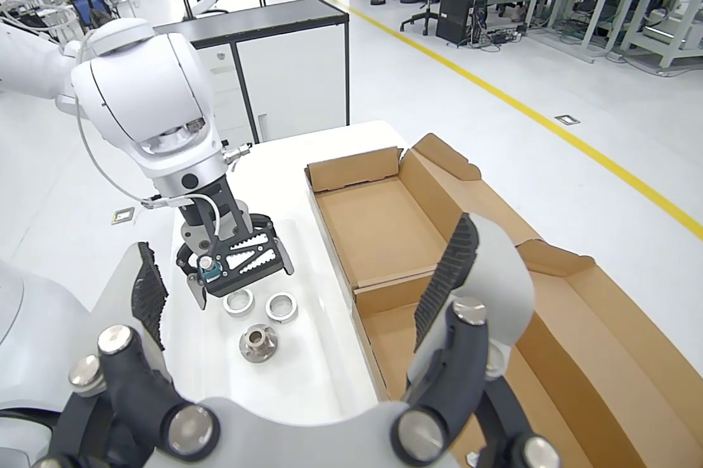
Relative to the camera, the hub at x=258, y=343 sits at a depth of 16.9 inches.
The width of the hub at x=258, y=343 is 2.1 inches.
